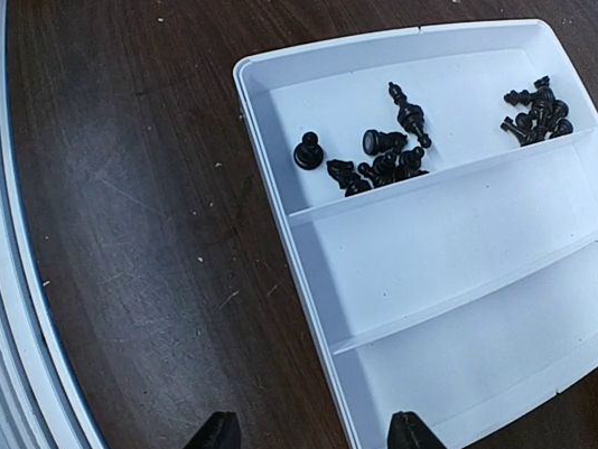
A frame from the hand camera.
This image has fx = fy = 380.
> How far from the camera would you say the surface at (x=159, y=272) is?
23.6 cm
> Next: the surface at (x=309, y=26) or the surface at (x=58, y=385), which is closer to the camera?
the surface at (x=58, y=385)
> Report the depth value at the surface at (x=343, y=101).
26.1 cm
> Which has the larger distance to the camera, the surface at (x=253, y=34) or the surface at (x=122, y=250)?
the surface at (x=253, y=34)
